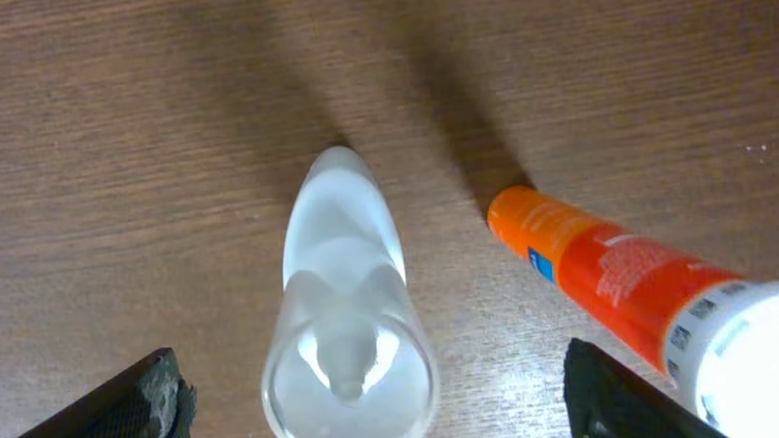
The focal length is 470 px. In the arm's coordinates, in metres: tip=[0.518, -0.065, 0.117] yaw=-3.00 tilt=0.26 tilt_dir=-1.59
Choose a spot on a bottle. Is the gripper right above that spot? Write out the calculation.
Bottle: pixel (349, 378)
Spot straight below the gripper: (352, 374)
Error right in the image ≈ -0.001 m
Error up in the image ≈ 0.006 m
Image right, in the arm's axes = (cos(yaw), sin(yaw)) = (cos(-3.00), sin(-3.00)) = (-0.990, -0.141)
Image up, in the arm's axes = (-sin(yaw), cos(yaw)) = (0.141, -0.990)
Move = error right · image right + error up · image up = -0.001 · (-0.990, -0.141) + 0.006 · (0.141, -0.990) = (0.002, -0.006) m
Goal = tip + move = (0.518, -0.065) + (0.002, -0.006) = (0.520, -0.071) m
Distance to move = √(0.002² + (-0.006)²) = 0.006 m
Lined up (within 0.02 m)? 0.006 < 0.02, so yes
